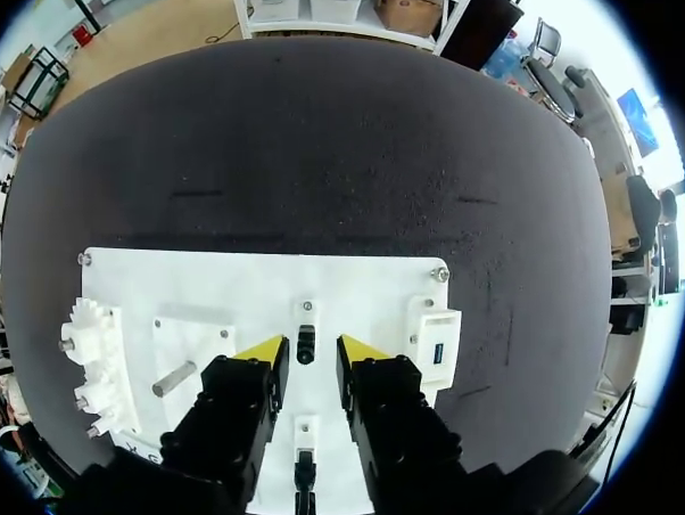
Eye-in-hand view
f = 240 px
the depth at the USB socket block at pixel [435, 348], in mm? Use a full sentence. The camera is separated from the USB socket block at pixel [435, 348] by 127mm.
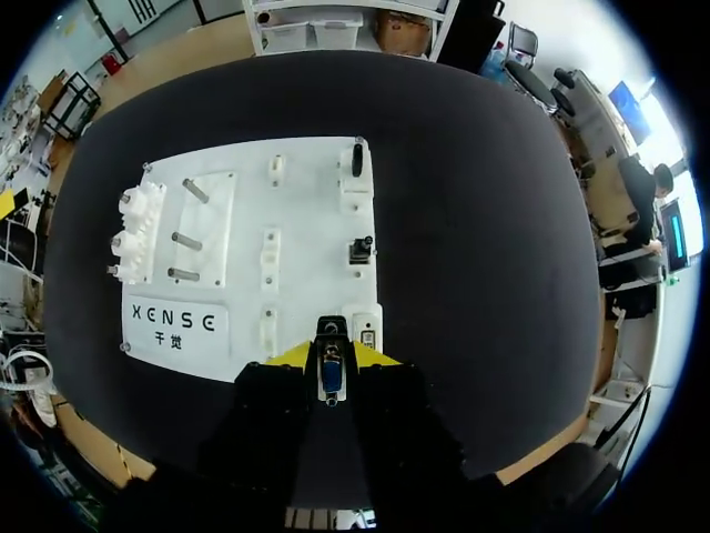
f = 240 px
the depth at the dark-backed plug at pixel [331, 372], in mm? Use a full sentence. The camera is separated from the dark-backed plug at pixel [331, 372] by 96mm.
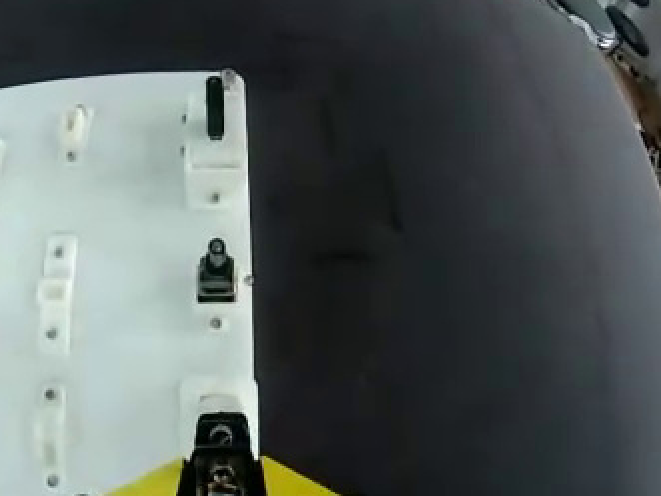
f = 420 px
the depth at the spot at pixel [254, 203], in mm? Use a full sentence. The camera is separated from the spot at pixel [254, 203] by 220mm.
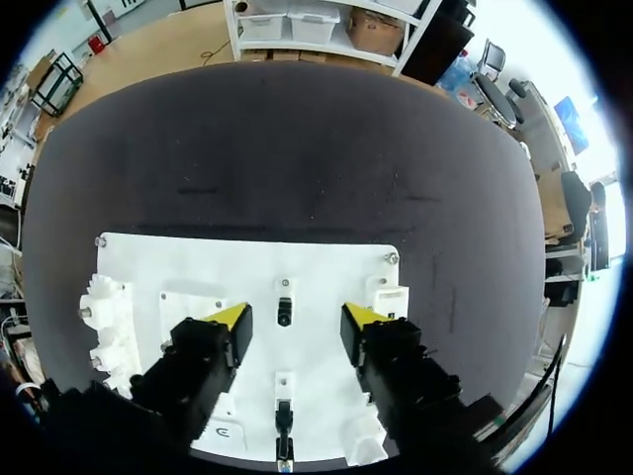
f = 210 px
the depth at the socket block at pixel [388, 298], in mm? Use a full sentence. The camera is separated from the socket block at pixel [388, 298] by 138mm.
